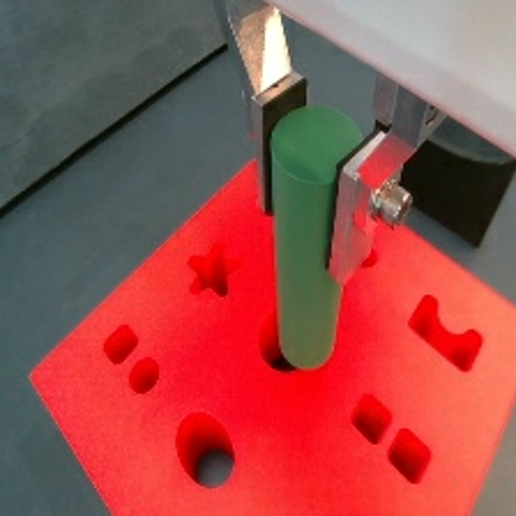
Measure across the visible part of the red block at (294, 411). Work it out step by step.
Actual size ≈ 24.2 cm
Edges: (84, 324), (477, 488)
Size in the image = √((477 - 84)² + (488 - 324)²) = 426 px
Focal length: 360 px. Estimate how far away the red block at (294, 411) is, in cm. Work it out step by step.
Depth = focal length · actual size / size in the image = 360 · 24.2 / 426 = 20.5 cm
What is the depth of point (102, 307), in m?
0.237
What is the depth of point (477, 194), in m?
0.298
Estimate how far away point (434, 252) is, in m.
0.256
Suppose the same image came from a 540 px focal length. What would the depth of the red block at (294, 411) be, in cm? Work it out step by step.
Depth = focal length · actual size / size in the image = 540 · 24.2 / 426 = 30.7 cm
